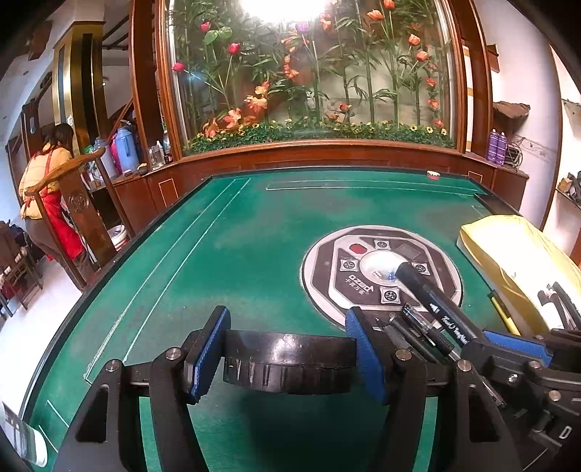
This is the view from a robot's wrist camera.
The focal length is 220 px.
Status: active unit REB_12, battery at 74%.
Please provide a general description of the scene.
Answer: A robotic gripper holds a dark, glossy object above a large green table marked with pale lines and a round black-and-white design. Dark elongated items and a pale yellow-sided container are on the right, and a wood-framed panel decorated with flowers and green stalks stands behind the table. A person in yellow and red clothing is visible at the left.
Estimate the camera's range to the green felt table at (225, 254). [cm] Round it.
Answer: around 30 centimetres
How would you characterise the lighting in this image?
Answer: Bright, with glare at the top
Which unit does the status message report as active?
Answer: REB_12
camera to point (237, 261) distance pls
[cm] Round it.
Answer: around 28 centimetres
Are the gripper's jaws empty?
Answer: No, the jaws are holding a dark, glossy object.
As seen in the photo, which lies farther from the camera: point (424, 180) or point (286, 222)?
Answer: point (424, 180)
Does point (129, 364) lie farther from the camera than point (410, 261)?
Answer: nope
